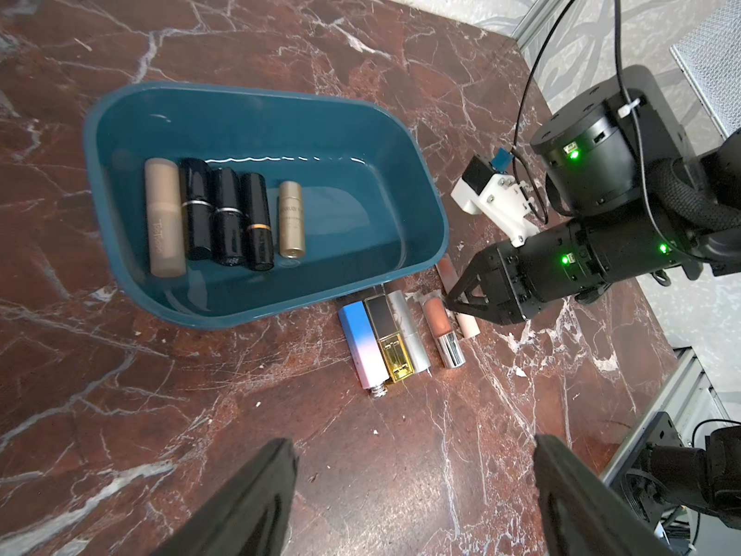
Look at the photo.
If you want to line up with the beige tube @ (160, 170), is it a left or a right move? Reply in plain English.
That's left.
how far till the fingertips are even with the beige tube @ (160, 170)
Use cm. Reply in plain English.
Looks like 17.9 centimeters.
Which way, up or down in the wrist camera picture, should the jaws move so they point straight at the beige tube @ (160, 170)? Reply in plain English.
Nudge it up.
